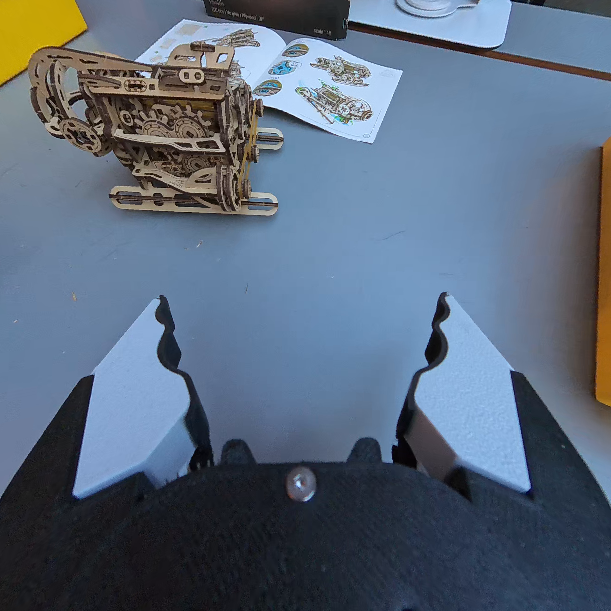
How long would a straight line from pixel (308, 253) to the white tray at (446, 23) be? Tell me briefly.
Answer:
Between pixel (308, 253) and the white tray at (446, 23), the distance is 0.413 m.
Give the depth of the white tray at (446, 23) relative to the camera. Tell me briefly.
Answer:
In camera coordinates, the white tray at (446, 23) has a depth of 0.345 m.
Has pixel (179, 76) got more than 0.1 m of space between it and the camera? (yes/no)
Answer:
yes
